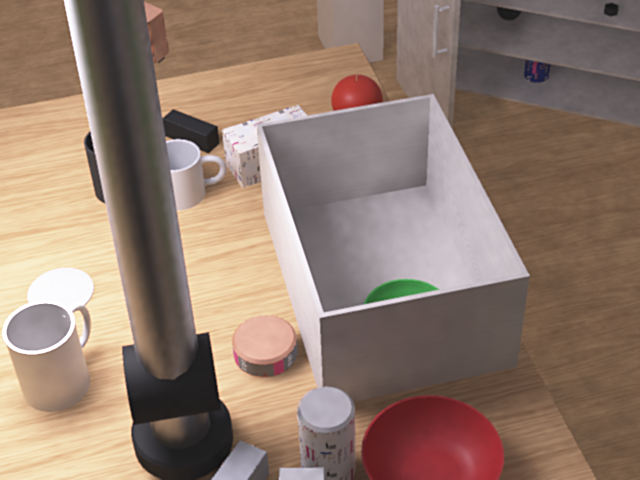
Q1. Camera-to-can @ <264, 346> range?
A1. 1.48 metres

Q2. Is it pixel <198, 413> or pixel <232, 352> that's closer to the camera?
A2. pixel <198, 413>

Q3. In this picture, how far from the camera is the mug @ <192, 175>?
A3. 1.69 metres

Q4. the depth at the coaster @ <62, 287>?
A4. 1.61 metres

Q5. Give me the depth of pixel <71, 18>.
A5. 1.04 metres

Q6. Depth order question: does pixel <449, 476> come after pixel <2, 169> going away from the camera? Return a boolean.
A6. false

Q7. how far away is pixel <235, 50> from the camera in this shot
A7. 3.18 metres

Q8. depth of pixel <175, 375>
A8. 1.28 metres

